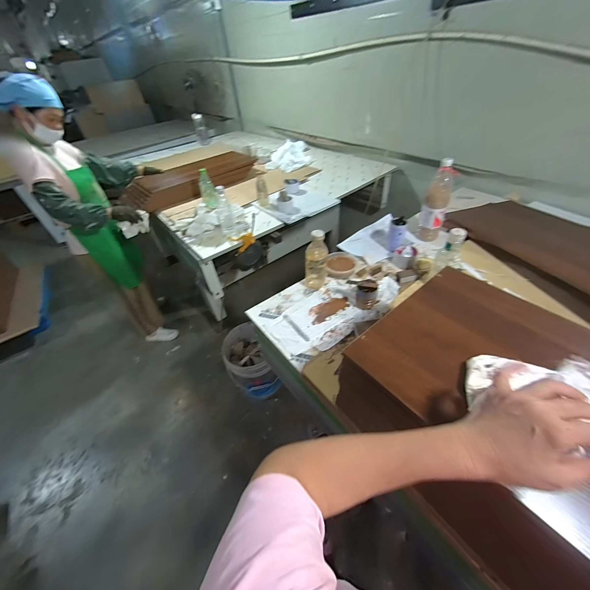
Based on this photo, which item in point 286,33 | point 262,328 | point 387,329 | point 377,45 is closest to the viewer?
point 387,329

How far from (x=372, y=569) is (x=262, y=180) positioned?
172.4 cm

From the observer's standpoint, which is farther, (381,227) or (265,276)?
(265,276)

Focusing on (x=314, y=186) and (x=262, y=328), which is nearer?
(x=262, y=328)

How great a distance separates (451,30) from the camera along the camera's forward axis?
3.768 feet

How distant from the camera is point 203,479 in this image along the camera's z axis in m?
1.315

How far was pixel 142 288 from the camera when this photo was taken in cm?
178.6

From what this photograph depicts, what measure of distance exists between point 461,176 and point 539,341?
1.255 m

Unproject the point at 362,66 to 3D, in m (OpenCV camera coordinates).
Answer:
(0.407, -1.373, 1.584)

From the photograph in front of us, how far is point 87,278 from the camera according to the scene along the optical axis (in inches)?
82.54

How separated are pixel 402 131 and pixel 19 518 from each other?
9.005 feet

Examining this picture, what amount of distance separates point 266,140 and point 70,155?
1.405 metres

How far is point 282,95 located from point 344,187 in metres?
1.324

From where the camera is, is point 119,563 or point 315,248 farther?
point 119,563

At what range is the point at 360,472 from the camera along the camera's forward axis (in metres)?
0.287

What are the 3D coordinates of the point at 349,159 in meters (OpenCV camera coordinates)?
(0.376, -0.941, 1.822)

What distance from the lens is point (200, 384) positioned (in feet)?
5.022

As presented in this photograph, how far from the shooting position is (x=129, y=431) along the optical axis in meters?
1.458

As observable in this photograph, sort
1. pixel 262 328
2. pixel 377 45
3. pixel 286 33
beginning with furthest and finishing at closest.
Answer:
1. pixel 286 33
2. pixel 377 45
3. pixel 262 328

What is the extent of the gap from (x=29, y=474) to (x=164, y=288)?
1.399 metres

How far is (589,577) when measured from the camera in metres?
0.279

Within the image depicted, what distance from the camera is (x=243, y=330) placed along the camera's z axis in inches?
63.00

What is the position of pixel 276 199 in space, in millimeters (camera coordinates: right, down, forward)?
(-94, -493, 1351)
